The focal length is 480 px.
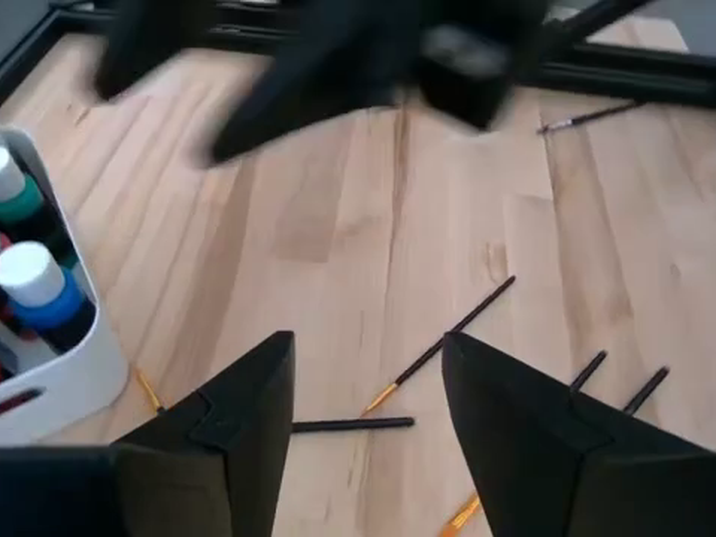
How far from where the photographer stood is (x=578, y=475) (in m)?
0.060

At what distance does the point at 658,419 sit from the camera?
0.323 m

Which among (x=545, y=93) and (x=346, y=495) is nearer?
(x=346, y=495)

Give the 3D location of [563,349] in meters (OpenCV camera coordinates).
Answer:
(0.143, 0.057, 0.347)

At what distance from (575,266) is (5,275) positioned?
382mm

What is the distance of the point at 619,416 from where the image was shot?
0.223 ft

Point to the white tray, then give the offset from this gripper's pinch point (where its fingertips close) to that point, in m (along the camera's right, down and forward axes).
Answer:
(70, 372), offset (-0.153, 0.034, 0.132)

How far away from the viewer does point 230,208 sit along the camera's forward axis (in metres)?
0.396

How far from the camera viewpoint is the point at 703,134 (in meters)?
0.508

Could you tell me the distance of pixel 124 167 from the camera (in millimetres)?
411

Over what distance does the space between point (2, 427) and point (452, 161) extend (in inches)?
15.43

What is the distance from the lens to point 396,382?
0.318 meters

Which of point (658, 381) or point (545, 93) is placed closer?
point (658, 381)

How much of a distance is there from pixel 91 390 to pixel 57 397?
0.76 inches

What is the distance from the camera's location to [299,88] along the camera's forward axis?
147mm

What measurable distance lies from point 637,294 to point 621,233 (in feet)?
0.200

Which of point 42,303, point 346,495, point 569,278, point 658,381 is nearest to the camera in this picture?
point 42,303

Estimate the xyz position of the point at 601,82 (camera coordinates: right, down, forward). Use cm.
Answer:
(25.6, -19.6, 52.5)
